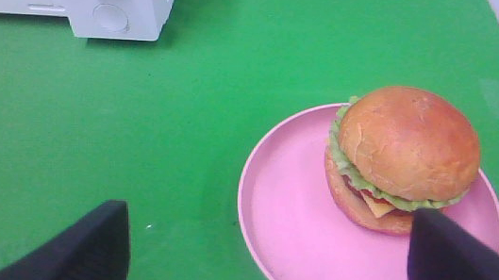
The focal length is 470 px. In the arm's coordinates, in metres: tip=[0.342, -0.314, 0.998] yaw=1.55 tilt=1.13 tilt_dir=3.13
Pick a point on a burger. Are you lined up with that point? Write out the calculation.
Burger: pixel (403, 157)
Spot straight below the gripper: below the picture
Error right in the picture ≈ 0.091 m
Error up in the picture ≈ 0.143 m
Picture right, in the arm's axes = (cos(yaw), sin(yaw)) = (cos(1.55), sin(1.55)) = (0.021, 1.000)
Picture up, in the arm's axes = (-sin(yaw), cos(yaw)) = (-1.000, 0.021)
Move = error right × picture right + error up × picture up = 0.091 × (0.021, 1.000) + 0.143 × (-1.000, 0.021) = (-0.141, 0.094) m
New position = tip + move = (0.342, -0.314) + (-0.141, 0.094) = (0.201, -0.220) m
Distance to move = √((-0.141)² + 0.094²) = 0.169 m
Lined up (within 0.02 m)? 0.169 ≥ 0.02, so no
